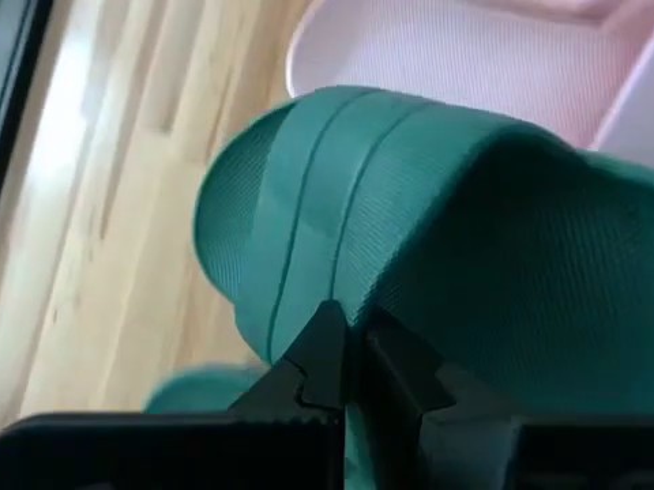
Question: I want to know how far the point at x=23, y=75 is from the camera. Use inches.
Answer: 17.9 inches

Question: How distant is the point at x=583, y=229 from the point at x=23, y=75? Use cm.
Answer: 54.3 centimeters

